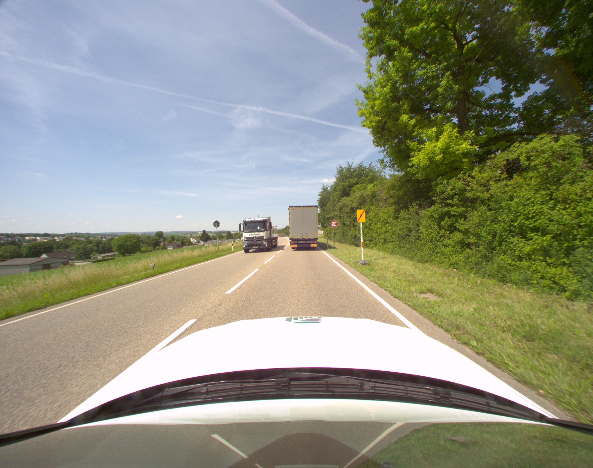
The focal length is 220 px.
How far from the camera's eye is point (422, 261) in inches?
380

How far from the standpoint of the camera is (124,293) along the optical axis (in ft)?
21.6

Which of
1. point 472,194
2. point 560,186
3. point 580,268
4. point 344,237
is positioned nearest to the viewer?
point 580,268

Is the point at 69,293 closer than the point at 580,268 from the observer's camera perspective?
No

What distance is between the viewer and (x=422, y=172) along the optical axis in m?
9.42

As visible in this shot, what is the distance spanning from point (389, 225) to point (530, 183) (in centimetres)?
815

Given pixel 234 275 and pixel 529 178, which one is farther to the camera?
pixel 234 275

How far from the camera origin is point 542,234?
542 cm

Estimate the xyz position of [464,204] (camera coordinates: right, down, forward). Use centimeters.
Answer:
(619, -104, 837)

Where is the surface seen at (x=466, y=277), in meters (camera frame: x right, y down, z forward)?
(4.50, 1.21, 6.02)

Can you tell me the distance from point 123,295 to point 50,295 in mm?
3474

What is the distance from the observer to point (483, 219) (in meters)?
6.84

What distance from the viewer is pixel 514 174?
21.3ft

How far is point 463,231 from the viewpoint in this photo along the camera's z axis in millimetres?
8272

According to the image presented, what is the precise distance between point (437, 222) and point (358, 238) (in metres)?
11.4

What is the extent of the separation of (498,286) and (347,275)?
3963mm

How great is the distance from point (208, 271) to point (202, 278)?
71.2 inches

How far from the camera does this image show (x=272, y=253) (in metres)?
18.1

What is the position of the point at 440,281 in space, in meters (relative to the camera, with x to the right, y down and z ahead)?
(3.93, 1.37, 6.24)

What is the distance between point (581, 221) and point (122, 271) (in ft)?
57.2

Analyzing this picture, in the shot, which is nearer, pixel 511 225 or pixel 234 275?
pixel 511 225

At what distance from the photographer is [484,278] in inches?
216

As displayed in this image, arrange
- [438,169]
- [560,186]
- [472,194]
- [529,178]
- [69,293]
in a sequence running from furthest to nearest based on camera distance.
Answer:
[438,169]
[472,194]
[69,293]
[529,178]
[560,186]
